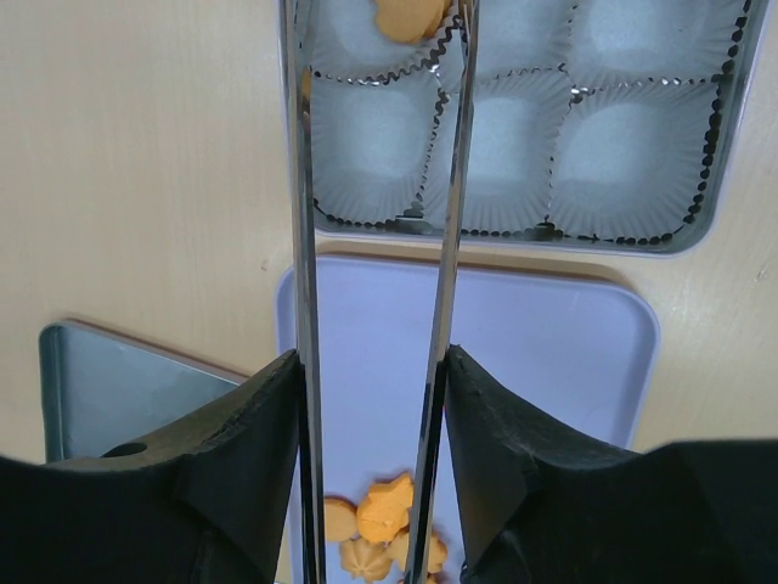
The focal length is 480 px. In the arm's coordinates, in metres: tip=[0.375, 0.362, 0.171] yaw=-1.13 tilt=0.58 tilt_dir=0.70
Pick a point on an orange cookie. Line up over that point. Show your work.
Orange cookie: at (338, 511)
Where the gripper would land: (422, 257)
Offset right in the image ~ -0.062 m
Offset up in the image ~ -0.194 m
Image right, in the arm's axes = (cos(yaw), sin(yaw)) = (cos(-1.13), sin(-1.13)) = (0.427, -0.904)
Image up, in the arm's axes = (-sin(yaw), cos(yaw)) = (0.904, 0.427)
Move = offset right * image right + offset up * image up = -0.062 * (0.427, -0.904) + (-0.194) * (0.904, 0.427) = (-0.202, -0.027) m
Target = tip + move = (0.375, 0.362) + (-0.202, -0.027) = (0.173, 0.335) m
Distance to move = sqrt((-0.202)**2 + (-0.027)**2) = 0.204 m
Already lined up (within 0.02 m)? 0.204 >= 0.02, so no
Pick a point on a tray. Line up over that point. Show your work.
Tray: at (568, 343)
Where the gripper would land: (422, 257)
Offset right in the image ~ 0.085 m
Offset up in the image ~ -0.049 m
Image right, in the arm's axes = (cos(yaw), sin(yaw)) = (cos(-1.13), sin(-1.13)) = (0.427, -0.904)
Image up, in the arm's axes = (-sin(yaw), cos(yaw)) = (0.904, 0.427)
Move = offset right * image right + offset up * image up = 0.085 * (0.427, -0.904) + (-0.049) * (0.904, 0.427) = (-0.008, -0.098) m
Target = tip + move = (0.375, 0.362) + (-0.008, -0.098) = (0.367, 0.264) m
Distance to move = sqrt((-0.008)**2 + (-0.098)**2) = 0.098 m
Already lined up (within 0.02 m)? 0.098 >= 0.02, so no
